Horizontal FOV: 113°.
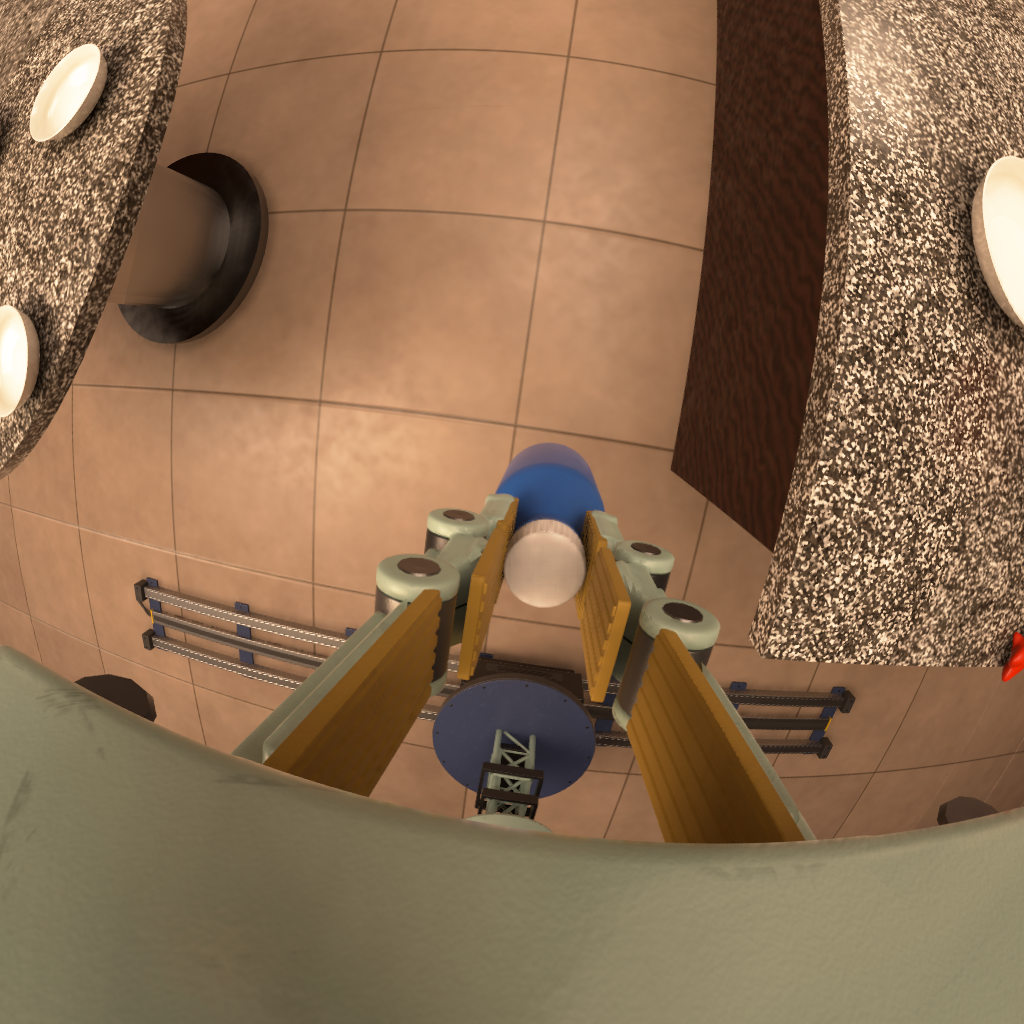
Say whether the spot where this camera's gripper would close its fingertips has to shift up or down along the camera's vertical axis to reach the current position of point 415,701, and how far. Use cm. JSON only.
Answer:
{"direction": "down", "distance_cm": 2.6}

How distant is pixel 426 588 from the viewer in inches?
4.63

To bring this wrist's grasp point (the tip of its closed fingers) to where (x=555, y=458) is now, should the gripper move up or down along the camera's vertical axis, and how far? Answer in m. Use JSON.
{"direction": "up", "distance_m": 0.044}

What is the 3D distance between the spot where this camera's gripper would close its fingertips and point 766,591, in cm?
54.3

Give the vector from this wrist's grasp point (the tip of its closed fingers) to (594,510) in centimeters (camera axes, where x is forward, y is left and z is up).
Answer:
(1.6, -2.2, 1.8)

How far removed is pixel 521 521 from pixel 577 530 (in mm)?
24

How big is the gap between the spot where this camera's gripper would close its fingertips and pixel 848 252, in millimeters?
567

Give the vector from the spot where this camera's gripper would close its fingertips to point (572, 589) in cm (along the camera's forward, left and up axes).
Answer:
(-1.3, -0.9, -1.0)

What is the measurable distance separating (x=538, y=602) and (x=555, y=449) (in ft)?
0.381

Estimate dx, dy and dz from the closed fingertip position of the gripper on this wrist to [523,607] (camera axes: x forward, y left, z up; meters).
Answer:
(1.403, -0.023, -0.281)

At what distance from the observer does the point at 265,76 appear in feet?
3.913

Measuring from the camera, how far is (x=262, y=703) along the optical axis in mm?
1794

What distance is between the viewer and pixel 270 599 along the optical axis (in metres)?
1.666

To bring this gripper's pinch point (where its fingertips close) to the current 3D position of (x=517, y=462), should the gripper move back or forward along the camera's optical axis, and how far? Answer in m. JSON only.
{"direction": "forward", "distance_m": 0.071}

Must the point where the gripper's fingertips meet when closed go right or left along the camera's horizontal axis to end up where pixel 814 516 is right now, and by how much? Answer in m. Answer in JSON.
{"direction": "right", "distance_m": 0.350}

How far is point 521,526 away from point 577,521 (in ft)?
0.099

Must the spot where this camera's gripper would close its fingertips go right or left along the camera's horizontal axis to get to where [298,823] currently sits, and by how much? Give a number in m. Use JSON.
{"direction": "left", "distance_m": 0.026}

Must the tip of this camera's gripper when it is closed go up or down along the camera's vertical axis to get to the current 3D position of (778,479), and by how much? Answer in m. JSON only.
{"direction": "up", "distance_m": 0.068}

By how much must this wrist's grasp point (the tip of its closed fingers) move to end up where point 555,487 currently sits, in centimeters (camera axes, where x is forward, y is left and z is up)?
(2.6, -0.6, 2.8)

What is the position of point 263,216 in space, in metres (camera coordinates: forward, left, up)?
(1.304, 0.773, 0.919)
